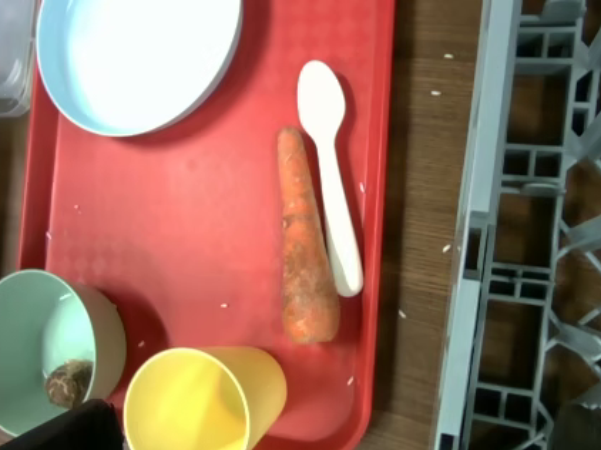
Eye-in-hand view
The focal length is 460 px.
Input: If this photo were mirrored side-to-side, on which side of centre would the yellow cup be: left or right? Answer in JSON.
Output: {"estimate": "right"}
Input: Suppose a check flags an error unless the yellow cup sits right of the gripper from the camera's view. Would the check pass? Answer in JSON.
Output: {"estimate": "no"}
